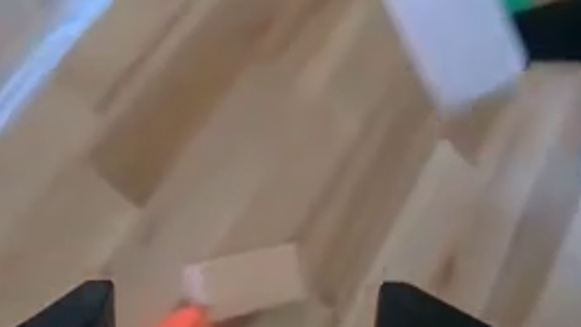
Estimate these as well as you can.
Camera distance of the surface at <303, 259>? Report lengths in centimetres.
It's roughly 39.5 cm from the lens.

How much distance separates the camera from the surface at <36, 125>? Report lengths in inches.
It's about 12.5 in away.

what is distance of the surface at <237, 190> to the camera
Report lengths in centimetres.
Looks like 37.7 cm.

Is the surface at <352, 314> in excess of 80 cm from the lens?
No.

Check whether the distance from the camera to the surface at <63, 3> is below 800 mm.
Yes.

